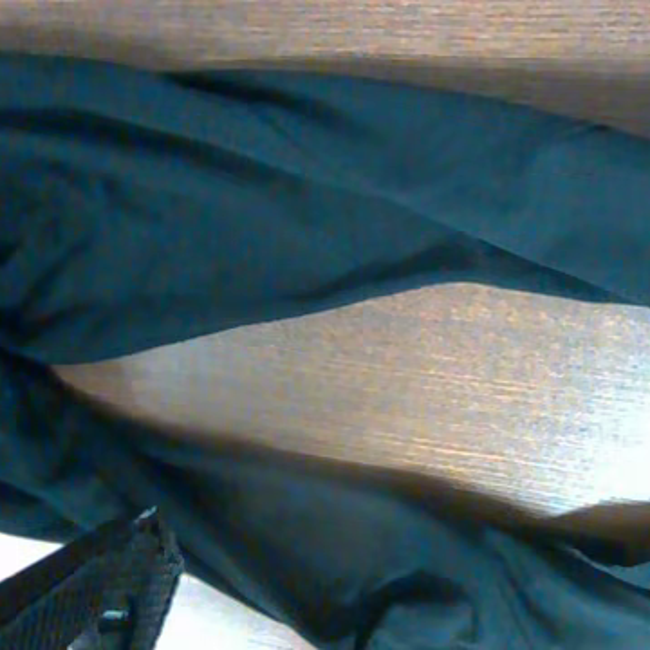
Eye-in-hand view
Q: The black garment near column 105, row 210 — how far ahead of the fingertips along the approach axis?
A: roughly 8.7 inches
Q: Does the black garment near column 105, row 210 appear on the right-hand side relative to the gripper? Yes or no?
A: no
